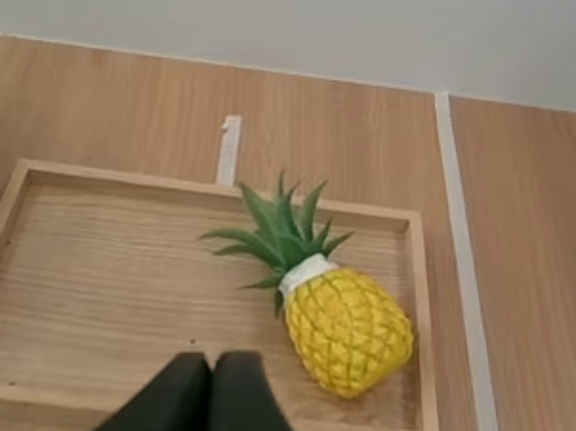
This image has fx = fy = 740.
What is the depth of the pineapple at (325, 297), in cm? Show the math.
Actual size ≈ 12.7 cm
Edges: (247, 187), (382, 377)
Size in the image = sqrt((382 - 247)^2 + (377 - 187)^2) = 233 px
Depth = focal length * actual size / size in the image = 740 * 12.7 / 233 = 40.3 cm
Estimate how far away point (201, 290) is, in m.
0.438
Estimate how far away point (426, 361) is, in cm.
40.9
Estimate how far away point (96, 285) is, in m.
0.430
